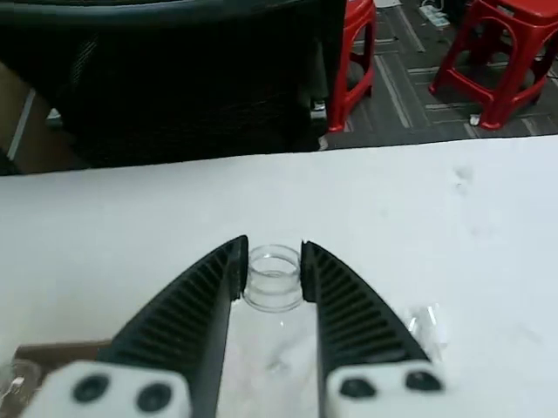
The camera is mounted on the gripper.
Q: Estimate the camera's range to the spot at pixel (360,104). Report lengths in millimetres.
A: Around 1741 millimetres.
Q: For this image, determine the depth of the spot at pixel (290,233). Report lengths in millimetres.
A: Estimated at 474 millimetres.
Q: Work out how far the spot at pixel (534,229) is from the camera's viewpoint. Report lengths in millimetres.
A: The depth is 476 millimetres.
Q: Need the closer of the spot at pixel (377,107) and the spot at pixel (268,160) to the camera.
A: The spot at pixel (268,160) is nearer.
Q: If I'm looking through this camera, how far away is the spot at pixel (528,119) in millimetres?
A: Maybe 1691 millimetres.
